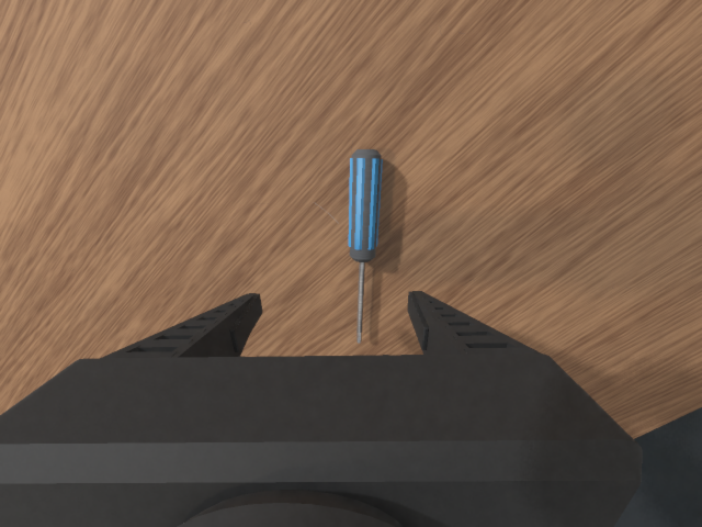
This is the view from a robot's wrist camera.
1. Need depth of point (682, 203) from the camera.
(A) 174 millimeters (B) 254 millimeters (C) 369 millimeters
(A) 174 millimeters
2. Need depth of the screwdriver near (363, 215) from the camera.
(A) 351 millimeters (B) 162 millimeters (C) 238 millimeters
(B) 162 millimeters
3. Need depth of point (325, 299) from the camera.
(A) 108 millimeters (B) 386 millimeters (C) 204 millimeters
(C) 204 millimeters
